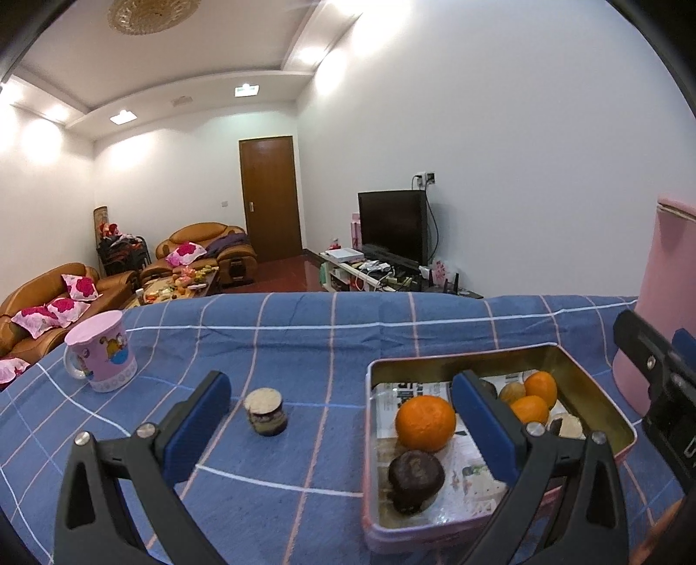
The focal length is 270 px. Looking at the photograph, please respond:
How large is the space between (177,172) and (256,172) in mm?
1334

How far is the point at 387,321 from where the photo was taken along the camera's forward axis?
287 mm

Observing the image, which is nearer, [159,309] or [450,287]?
[159,309]

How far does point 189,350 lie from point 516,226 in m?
1.301

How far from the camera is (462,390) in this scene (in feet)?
0.319

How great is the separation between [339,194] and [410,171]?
1338 mm

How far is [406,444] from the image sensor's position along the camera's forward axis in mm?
171

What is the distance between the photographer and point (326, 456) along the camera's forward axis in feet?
0.596

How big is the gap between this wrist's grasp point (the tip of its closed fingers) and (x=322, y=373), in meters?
0.148

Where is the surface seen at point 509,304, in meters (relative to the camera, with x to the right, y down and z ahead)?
(0.202, 0.008, 0.273)

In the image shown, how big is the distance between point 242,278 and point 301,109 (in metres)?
2.814

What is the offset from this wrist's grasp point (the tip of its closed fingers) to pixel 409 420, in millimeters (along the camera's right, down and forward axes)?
(51, 54, 43)

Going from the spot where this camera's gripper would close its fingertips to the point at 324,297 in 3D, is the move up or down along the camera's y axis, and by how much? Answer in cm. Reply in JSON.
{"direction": "up", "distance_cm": 3.5}

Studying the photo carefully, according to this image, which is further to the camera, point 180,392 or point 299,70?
point 299,70

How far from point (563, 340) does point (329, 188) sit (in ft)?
10.446

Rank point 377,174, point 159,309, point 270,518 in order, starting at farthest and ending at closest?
point 377,174
point 159,309
point 270,518

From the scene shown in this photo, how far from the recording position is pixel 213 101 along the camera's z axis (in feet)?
9.690

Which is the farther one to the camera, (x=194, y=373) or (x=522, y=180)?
(x=522, y=180)

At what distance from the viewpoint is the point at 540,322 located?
24.8 cm

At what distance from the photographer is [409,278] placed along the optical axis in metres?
1.499

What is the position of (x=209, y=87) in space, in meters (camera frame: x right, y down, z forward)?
(-1.824, -2.929, 2.506)

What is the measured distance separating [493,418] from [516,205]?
1.271 m

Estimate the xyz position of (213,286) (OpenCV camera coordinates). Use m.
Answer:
(-1.035, -0.088, 2.003)

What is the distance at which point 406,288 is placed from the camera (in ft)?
4.665

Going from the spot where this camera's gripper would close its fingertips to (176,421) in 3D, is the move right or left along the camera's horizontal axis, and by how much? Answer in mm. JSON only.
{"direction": "left", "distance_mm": 53}

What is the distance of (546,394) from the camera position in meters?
0.173

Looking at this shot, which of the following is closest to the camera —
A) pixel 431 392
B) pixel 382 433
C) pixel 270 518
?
pixel 270 518
